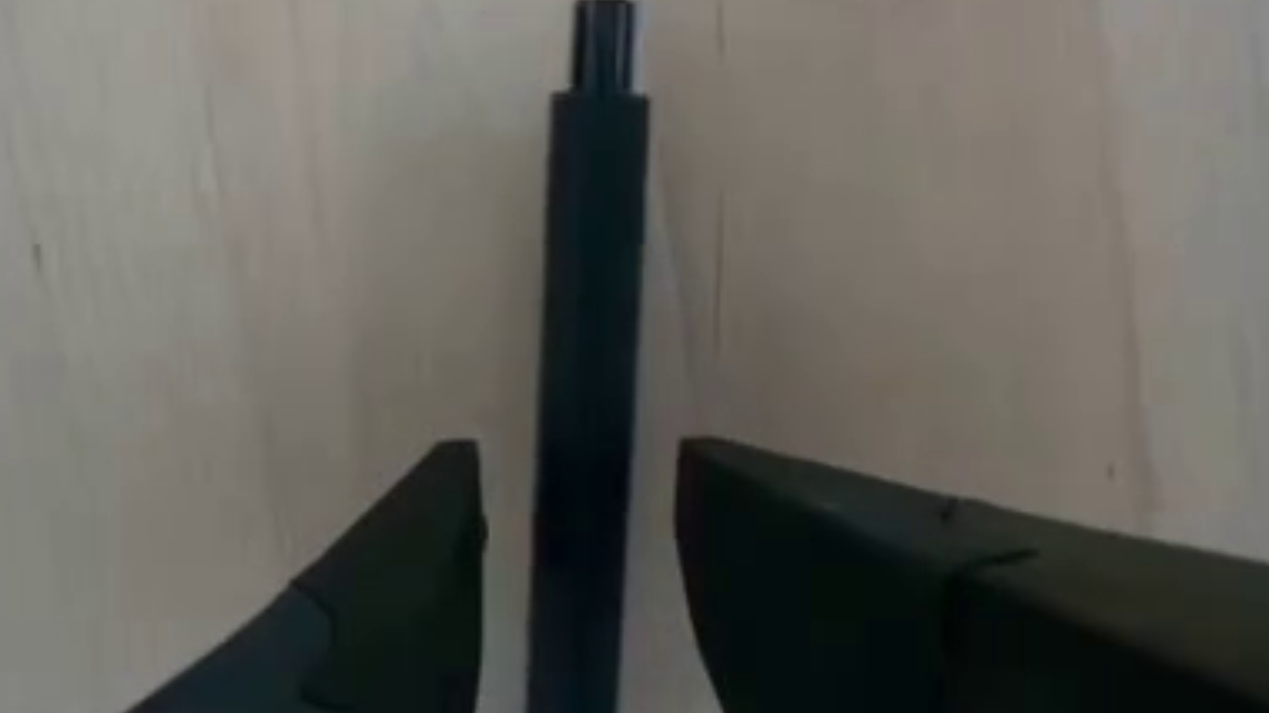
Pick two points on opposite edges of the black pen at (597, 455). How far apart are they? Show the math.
Physical span ≈ 1.0 cm
Edge pixels: (538, 453), (632, 457)
Span in the image = √((632 − 538)² + (457 − 453)²) = 94 px
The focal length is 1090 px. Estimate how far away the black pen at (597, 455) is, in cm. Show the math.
Distance = focal length × physical span / span in the image = 1090 × 1.0 / 94 = 11.6 cm
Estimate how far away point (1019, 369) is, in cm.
12.0
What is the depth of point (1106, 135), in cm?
11.8
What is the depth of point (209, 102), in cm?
12.1
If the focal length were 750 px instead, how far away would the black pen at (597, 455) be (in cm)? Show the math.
Distance = focal length × physical span / span in the image = 750 × 1.0 / 94 = 8.0 cm
